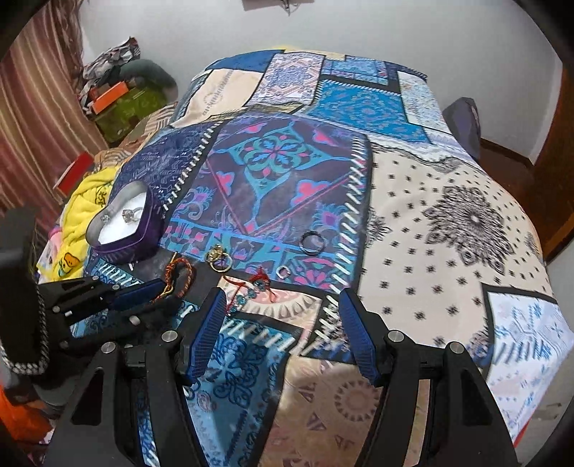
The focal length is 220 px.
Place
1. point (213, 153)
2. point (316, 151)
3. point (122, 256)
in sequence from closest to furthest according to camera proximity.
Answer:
point (122, 256), point (316, 151), point (213, 153)

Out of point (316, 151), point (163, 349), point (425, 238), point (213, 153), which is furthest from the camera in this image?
point (213, 153)

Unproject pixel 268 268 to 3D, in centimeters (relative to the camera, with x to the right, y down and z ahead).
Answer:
(-1.0, 2.6, 18.4)

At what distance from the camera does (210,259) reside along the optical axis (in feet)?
0.63

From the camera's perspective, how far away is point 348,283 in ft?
0.55

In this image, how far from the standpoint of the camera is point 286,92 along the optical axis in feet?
1.59

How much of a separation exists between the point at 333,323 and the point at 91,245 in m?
0.25

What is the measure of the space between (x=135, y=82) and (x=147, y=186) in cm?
156.2

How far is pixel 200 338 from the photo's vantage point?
0.08 metres

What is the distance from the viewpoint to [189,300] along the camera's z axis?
0.563 ft

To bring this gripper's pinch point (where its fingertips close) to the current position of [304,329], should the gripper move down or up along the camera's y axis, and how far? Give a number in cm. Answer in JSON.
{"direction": "down", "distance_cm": 3.1}

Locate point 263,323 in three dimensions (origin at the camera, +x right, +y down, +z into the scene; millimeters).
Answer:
(-12, 62, 153)

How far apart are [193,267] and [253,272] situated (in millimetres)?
56

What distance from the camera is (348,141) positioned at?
0.790 feet

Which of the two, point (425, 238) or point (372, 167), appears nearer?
point (425, 238)

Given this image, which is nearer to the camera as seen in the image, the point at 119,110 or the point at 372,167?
the point at 372,167

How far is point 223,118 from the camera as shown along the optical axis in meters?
0.31

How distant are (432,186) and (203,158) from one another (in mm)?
267

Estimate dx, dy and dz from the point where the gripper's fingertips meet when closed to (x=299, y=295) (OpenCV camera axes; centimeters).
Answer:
(1.4, 0.8, 3.7)

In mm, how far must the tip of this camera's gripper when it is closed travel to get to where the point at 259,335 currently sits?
41

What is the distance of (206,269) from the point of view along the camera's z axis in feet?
0.62

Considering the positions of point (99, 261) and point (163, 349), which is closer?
point (163, 349)

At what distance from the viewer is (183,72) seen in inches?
46.38

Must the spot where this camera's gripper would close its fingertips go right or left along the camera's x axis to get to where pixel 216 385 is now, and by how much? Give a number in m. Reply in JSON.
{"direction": "left", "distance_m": 0.045}

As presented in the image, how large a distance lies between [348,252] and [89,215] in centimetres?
56.4

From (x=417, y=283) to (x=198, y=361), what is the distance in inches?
5.57

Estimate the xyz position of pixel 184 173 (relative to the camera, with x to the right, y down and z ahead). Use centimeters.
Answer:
(-11.9, -8.0, 25.3)
